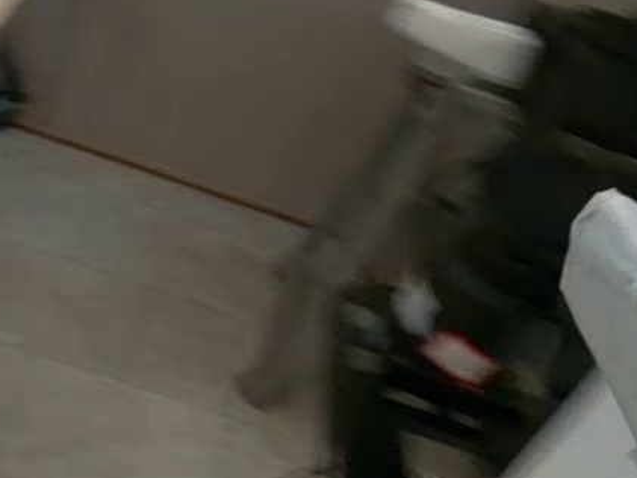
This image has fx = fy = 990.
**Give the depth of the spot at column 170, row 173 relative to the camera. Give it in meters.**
about 2.380 m

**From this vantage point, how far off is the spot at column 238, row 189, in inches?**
about 93.7 in

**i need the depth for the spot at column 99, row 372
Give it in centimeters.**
about 181.7 cm

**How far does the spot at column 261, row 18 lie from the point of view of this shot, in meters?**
about 2.153 m

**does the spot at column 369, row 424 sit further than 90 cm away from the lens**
no

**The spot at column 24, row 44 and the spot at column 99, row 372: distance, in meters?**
about 0.823 m

